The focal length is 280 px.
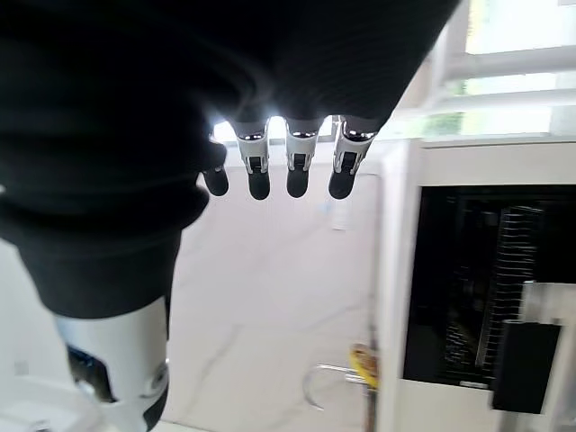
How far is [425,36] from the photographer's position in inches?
2.45

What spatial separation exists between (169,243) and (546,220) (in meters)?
0.865

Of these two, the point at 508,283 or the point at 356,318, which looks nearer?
the point at 508,283

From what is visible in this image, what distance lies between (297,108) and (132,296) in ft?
0.208

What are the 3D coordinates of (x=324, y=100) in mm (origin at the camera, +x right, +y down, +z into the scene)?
(14, -34, 74)

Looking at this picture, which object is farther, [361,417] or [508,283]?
[361,417]

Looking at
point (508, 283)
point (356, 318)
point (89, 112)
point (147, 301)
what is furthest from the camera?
point (356, 318)

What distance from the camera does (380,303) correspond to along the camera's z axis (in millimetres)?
1054

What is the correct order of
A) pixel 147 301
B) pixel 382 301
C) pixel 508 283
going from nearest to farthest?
1. pixel 147 301
2. pixel 508 283
3. pixel 382 301

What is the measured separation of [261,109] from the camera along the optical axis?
0.079 meters

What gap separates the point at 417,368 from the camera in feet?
2.529

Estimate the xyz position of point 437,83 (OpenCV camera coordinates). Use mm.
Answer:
(366, -326, 625)

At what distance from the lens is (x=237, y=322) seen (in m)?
1.463

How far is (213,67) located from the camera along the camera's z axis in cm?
5.0

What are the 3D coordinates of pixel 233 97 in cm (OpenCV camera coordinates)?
(-0.8, -2.7, 5.7)

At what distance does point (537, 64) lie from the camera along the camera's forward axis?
575mm

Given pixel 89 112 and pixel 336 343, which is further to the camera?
pixel 336 343

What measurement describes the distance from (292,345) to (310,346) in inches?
3.53

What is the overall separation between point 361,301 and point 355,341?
0.199 meters

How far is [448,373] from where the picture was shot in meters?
0.755

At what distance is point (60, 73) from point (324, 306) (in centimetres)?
137.5

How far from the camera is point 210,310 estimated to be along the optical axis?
58.74 inches

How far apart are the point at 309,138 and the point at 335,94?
6.2 cm
